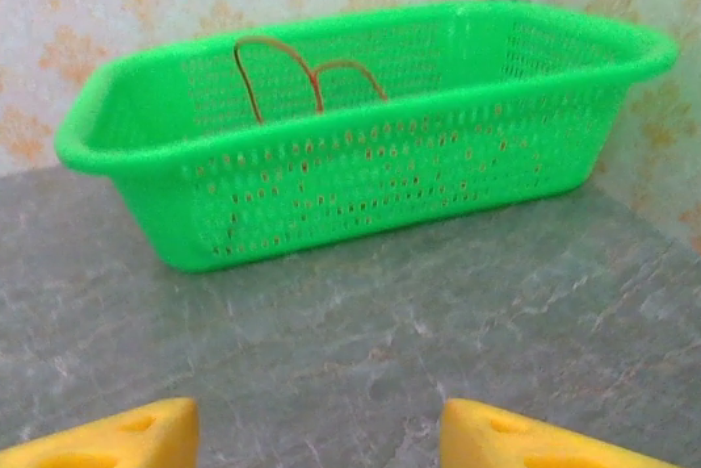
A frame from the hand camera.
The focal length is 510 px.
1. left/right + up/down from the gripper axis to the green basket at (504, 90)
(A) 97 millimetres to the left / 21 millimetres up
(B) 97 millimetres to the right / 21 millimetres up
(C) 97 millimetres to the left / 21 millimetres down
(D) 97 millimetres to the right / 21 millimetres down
B
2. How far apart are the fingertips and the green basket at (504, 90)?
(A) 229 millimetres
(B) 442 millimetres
A
